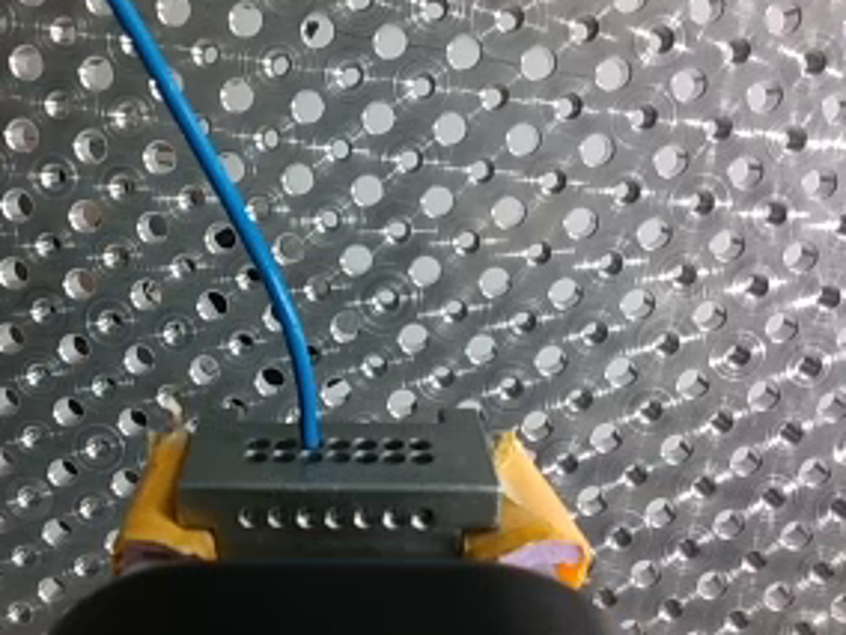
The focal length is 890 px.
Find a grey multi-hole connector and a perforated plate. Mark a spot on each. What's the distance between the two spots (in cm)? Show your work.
Grey multi-hole connector: pixel (379, 496), depth ≈ 11.4 cm
Perforated plate: pixel (591, 162), depth ≈ 24.8 cm
Gap in the image plane ≈ 9.5 cm
Depth gap = 24.8 - 11.4 = 13.4 cm
Total distance = sqrt(gap in the image plane^2 + depth gap^2) = sqrt(9.5^2 + 13.4^2) = 16.4 cm
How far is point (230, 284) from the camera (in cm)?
26.3
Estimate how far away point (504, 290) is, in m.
0.257
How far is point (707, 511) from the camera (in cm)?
26.6
